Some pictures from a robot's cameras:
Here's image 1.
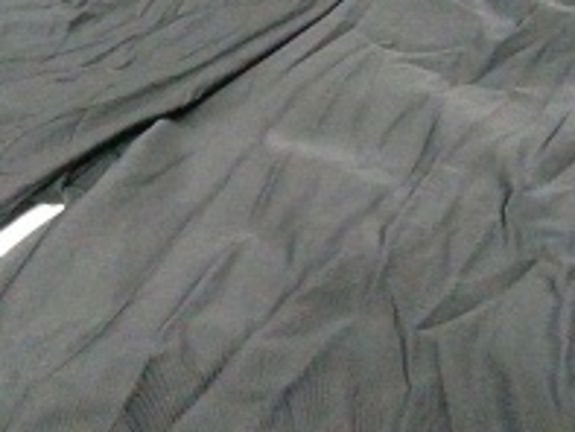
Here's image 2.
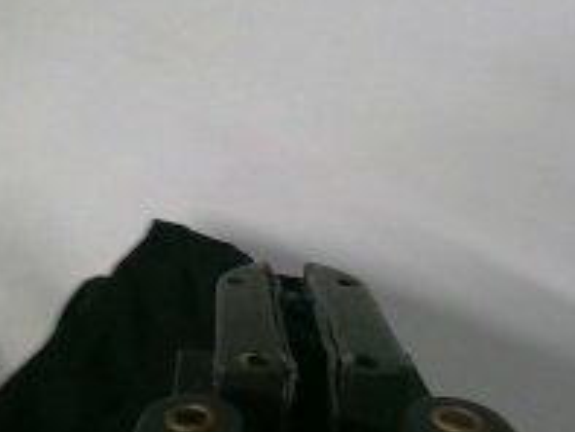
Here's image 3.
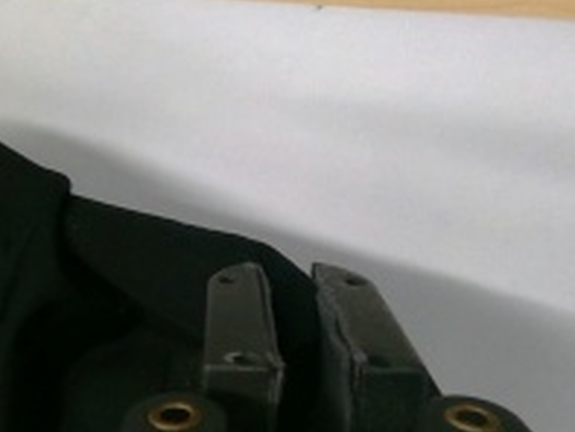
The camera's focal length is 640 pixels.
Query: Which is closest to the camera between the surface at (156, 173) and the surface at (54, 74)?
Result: surface at (156, 173)
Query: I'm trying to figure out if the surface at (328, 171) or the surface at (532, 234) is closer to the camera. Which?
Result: surface at (532, 234)
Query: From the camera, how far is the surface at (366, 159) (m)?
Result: 0.185
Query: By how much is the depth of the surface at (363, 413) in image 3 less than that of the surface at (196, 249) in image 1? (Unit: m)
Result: 0.123
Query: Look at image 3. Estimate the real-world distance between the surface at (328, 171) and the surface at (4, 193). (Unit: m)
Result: 0.090
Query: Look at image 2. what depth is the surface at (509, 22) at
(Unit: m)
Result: 0.207
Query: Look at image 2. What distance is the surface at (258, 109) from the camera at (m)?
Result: 0.242
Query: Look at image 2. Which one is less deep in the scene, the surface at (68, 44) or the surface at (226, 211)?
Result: surface at (226, 211)
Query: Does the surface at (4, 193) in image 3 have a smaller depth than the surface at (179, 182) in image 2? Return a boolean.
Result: true
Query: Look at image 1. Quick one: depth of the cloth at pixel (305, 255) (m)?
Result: 0.192
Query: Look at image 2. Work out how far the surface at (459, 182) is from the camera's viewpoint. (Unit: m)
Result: 0.185
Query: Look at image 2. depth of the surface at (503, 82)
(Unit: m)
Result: 0.196
